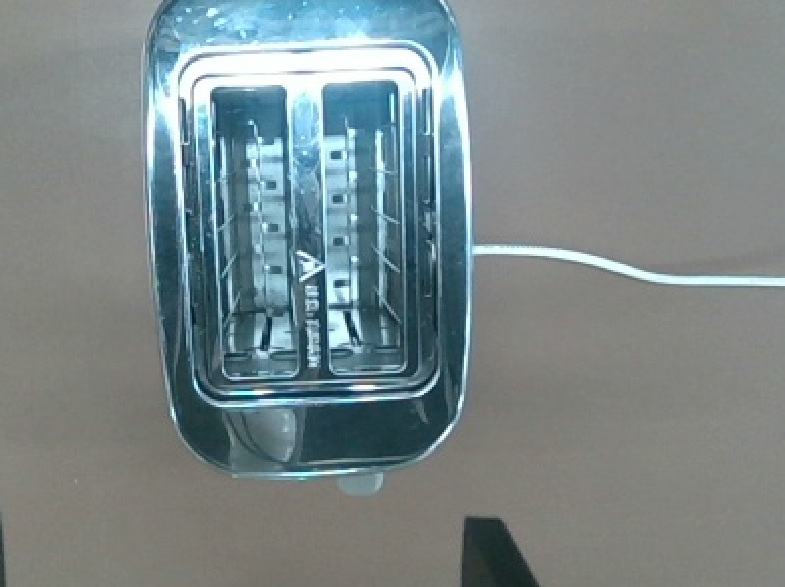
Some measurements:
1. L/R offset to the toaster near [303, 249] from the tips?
Close to 1.9 cm to the right.
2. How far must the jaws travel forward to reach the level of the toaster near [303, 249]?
21.6 cm in the pointing direction.
